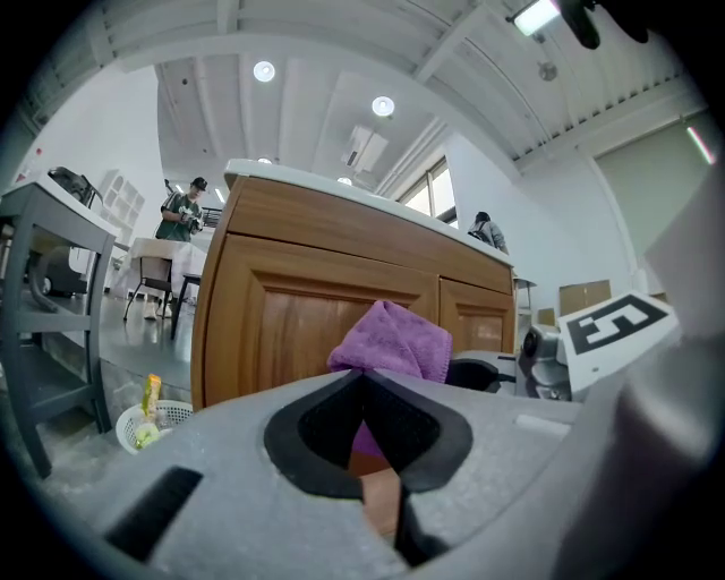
the spot at pixel (x=349, y=276) distance from the spot at pixel (x=357, y=153) (millimeters) = 5839
the cloth at (x=393, y=341) camera distance (millimeters) = 125
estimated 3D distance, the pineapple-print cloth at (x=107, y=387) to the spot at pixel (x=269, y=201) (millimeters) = Not in this picture
the spot at pixel (x=341, y=203) range from camera (millimeters) = 196
